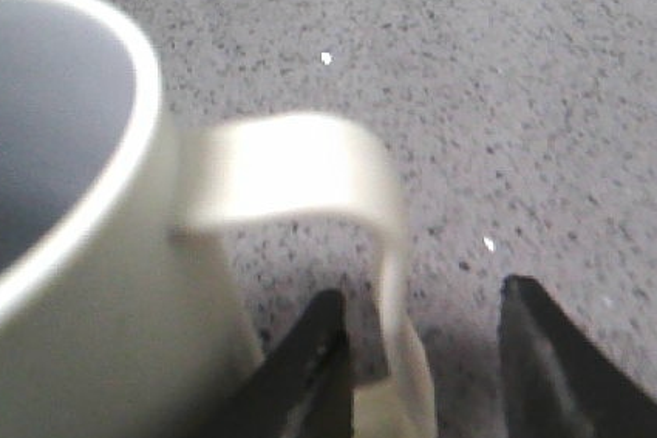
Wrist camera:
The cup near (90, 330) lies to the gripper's left.
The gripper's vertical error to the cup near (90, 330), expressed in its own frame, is 3.6 cm up.
